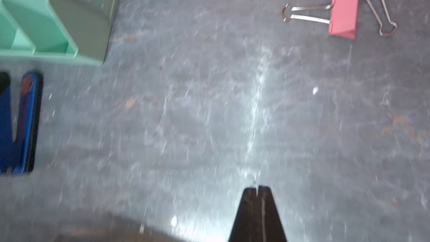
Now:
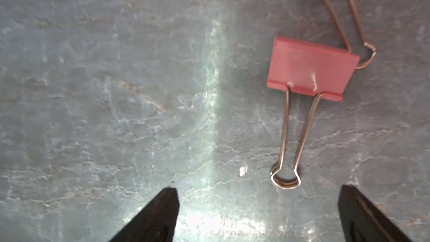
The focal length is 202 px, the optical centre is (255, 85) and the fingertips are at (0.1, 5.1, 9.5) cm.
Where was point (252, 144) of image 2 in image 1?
[322, 75]
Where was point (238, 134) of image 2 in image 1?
[313, 69]
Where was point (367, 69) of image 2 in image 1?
[392, 37]
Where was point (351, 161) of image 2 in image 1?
[383, 89]
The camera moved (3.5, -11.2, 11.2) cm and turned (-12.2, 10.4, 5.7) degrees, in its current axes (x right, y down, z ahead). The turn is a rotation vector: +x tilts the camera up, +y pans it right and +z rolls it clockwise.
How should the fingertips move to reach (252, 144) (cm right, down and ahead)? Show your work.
Same point in image 1: (322, 75)
Lens distortion: small
With the camera's turn undone = (322, 75) rotated by (12.2, -10.4, -5.7) degrees = (281, 27)
Parallax in y = 27 - 144 = -117 px
Pixels from centre = 27 - 85 = -58 px
Depth = (focal length · move down - pixels from centre · move ahead) / parallax = (202 · (-11.2) - (-58) · 11.2) / (-117) = (-2262.4 - (-649.6)) / (-117) = -1612.8 / (-117) = 13.8 cm
Right of the camera ≈ -0.2 cm
Down from the camera ≈ 3.8 cm
From the fingertips = (right, down, depth) - fingertips = (-0.2, 3.8, 13.8) - (0.1, 5.1, 9.5) = (-0.3, -1.3, 4.3) cm
Would closing now pinch that exact spot? no
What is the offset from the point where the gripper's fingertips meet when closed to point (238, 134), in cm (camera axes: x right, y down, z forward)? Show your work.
Same point in image 1: (313, 69)
Lens distortion: small
With the camera's turn undone = (313, 69) rotated by (12.2, -10.4, -5.7) degrees = (272, 22)
Parallax in y = 22 - 134 = -112 px
Pixels from centre = 22 - 85 = -63 px
Depth = (focal length · move down - pixels from centre · move ahead) / parallax = (202 · (-11.2) - (-63) · 11.2) / (-112) = (-2262.4 - (-705.6)) / (-112) = -1556.8 / (-112) = 13.9 cm
Right of the camera ≈ -1.2 cm
Down from the camera ≈ 3.1 cm
From the fingertips = (right, down, depth) - fingertips = (-1.2, 3.1, 13.9) - (0.1, 5.1, 9.5) = (-1.3, -2.0, 4.4) cm
Would closing now pinch that exact spot? no
